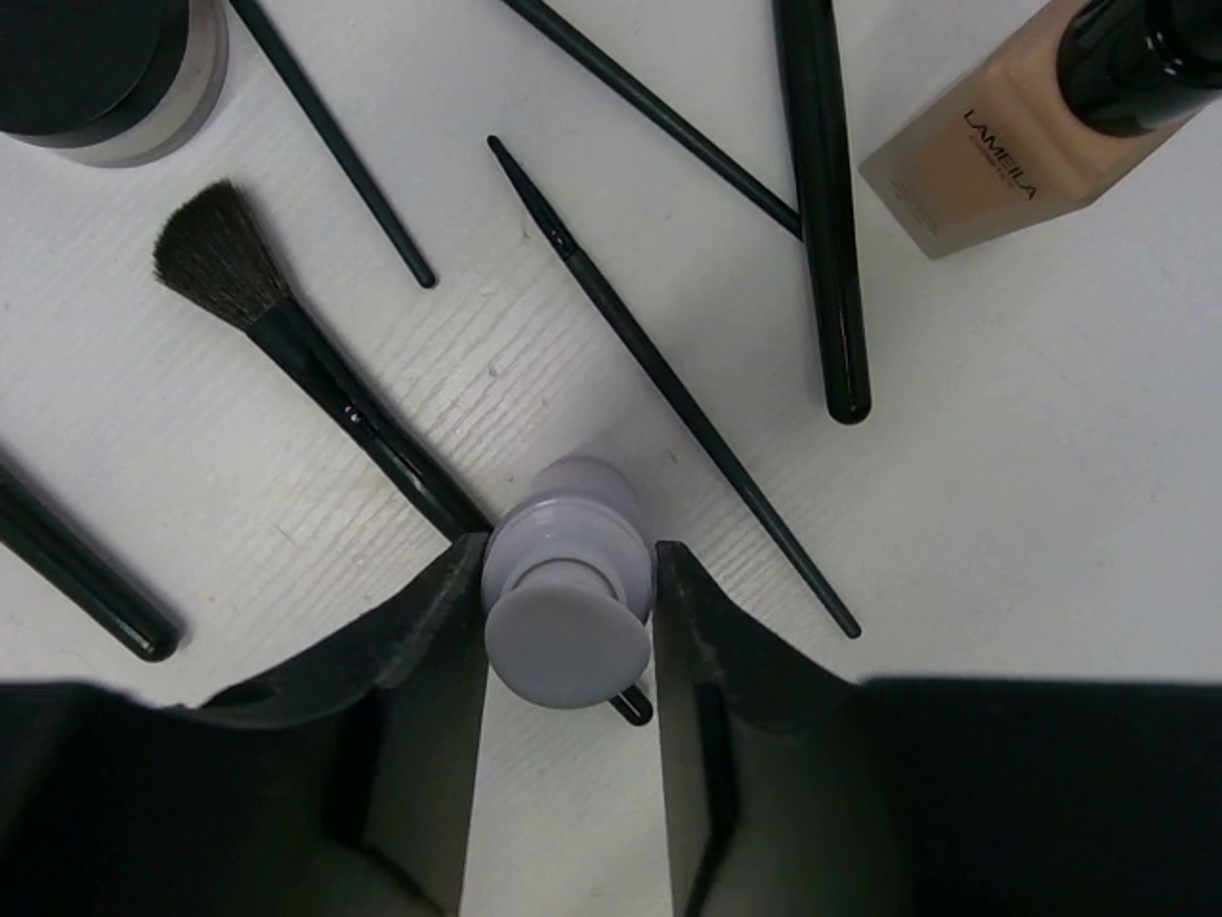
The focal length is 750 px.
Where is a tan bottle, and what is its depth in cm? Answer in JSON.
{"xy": [1096, 81], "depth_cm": 11.3}
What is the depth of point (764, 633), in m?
0.095
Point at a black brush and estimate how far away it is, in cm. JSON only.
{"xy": [210, 256], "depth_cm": 18.2}
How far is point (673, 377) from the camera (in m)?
0.191
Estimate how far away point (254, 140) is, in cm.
18.4
